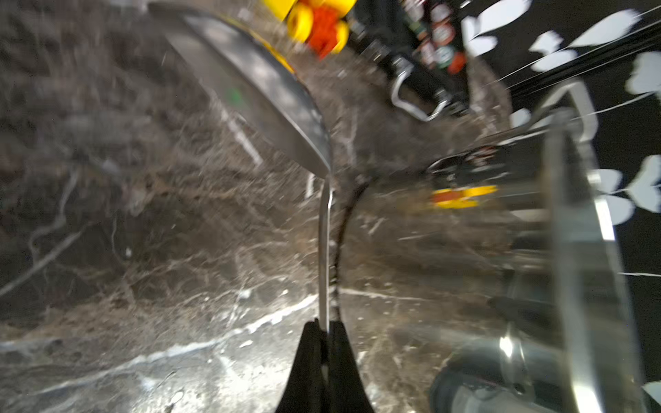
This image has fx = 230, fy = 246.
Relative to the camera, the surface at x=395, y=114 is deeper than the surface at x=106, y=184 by 192 millimeters.
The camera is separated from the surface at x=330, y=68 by 272 millimeters.
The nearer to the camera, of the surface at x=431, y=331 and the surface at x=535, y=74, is the surface at x=431, y=331.
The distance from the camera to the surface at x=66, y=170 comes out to 135 millimeters.
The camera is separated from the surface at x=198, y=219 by 171 millimeters.
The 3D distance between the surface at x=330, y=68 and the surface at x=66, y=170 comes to 245 millimeters.
